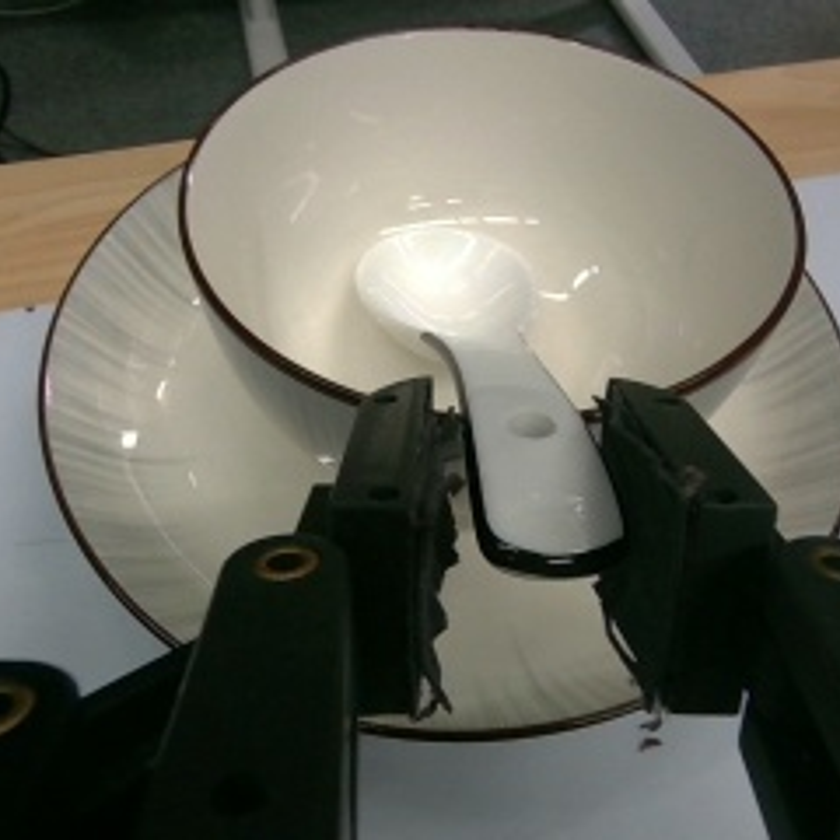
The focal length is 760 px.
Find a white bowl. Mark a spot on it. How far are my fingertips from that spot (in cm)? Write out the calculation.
Where the fingertips would meet: at (512, 471), depth ≈ 11.4 cm
White bowl: at (512, 134), depth ≈ 17.9 cm
Forward = object depth - fingertip depth = 17.9 - 11.4 = 6.5 cm
Right of the fingertips ≈ 0.6 cm
Down from the fingertips ≈ -7.5 cm
Total distance = √(forward² + right² + down²) = √(6.5² + 0.6² + (-7.5)²) = 9.9 cm
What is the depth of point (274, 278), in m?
0.161
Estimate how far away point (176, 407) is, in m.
0.178
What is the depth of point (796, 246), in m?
0.133
